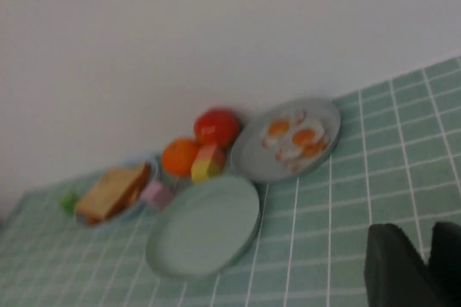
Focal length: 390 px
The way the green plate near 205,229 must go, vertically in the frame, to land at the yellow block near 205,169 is up.
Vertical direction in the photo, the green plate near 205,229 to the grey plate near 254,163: up.
